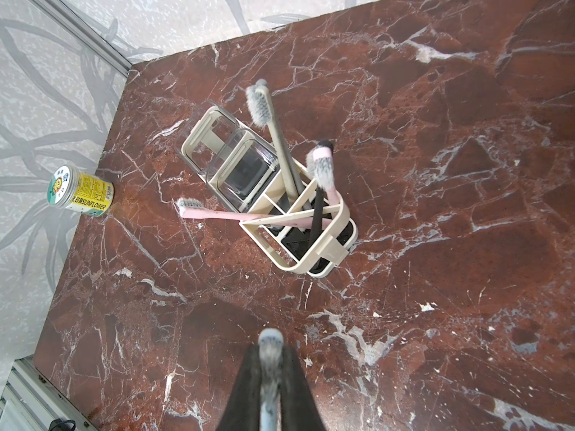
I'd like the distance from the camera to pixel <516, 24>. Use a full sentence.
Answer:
Pixel <516, 24> sits 30.2 cm from the camera.
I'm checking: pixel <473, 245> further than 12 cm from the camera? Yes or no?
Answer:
Yes.
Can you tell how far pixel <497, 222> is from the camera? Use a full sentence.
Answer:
The depth of pixel <497, 222> is 26.3 cm.
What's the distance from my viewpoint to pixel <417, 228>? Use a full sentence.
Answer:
From the lens, pixel <417, 228> is about 28.7 cm away.
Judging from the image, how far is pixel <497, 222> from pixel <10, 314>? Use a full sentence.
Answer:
distance from pixel <497, 222> to pixel <10, 314> is roughly 88.0 cm
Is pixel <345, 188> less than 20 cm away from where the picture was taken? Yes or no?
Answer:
No.
